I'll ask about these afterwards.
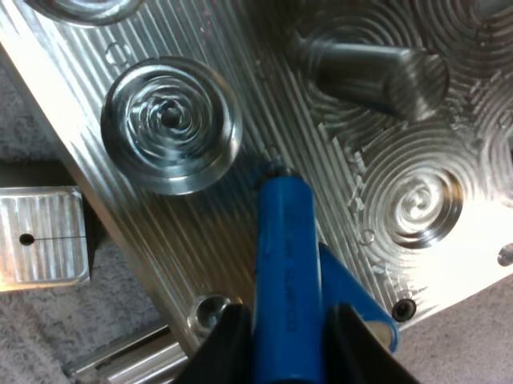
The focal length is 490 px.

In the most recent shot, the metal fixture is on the left.
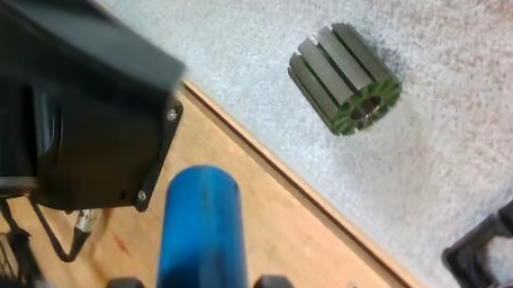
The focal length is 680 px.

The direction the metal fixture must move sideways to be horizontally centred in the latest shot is left.
